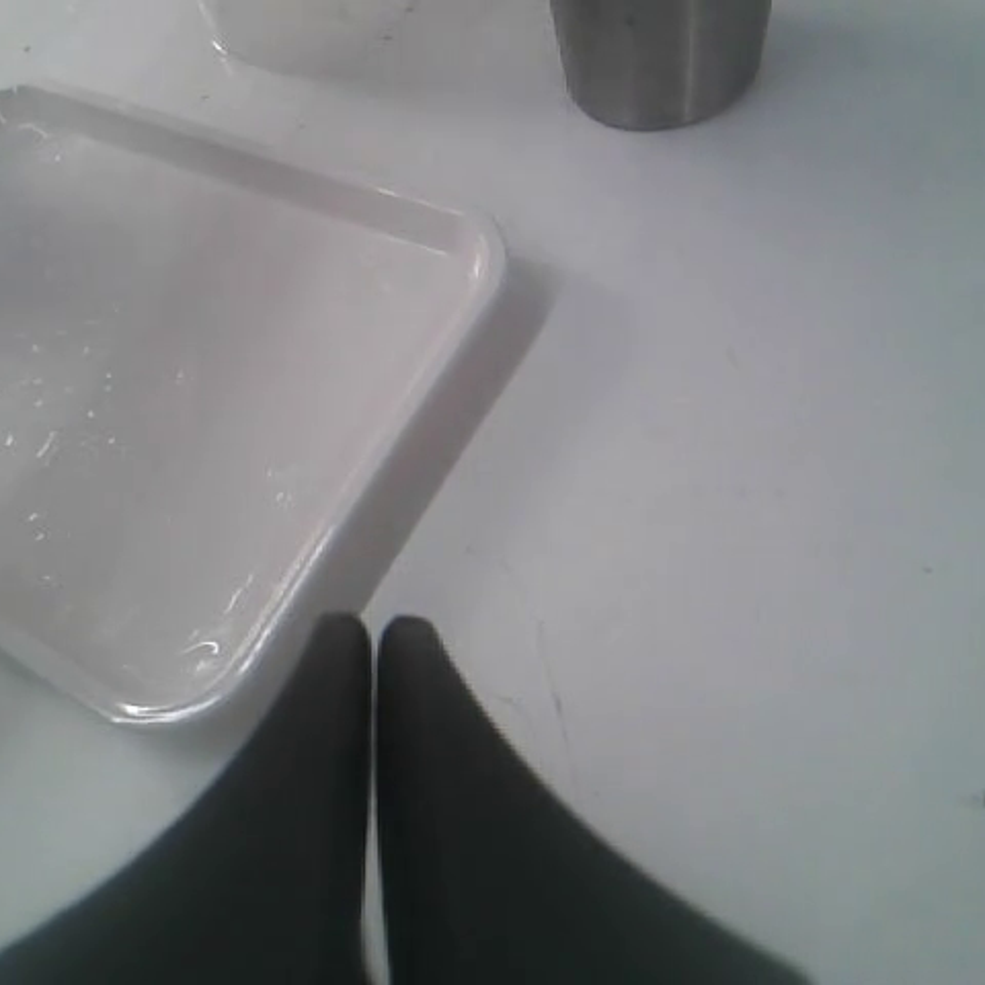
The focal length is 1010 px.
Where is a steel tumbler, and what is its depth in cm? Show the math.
Location: (659, 52)
Edges: (561, 65), (758, 65)
Span in the image = 758 - 561 = 197 px
Physical span ≈ 5.9 cm
Depth = focal length * physical span / span in the image = 1010 * 5.9 / 197 = 30.2 cm
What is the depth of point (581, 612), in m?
0.247
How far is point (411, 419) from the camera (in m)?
0.278
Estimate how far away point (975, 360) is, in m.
0.256
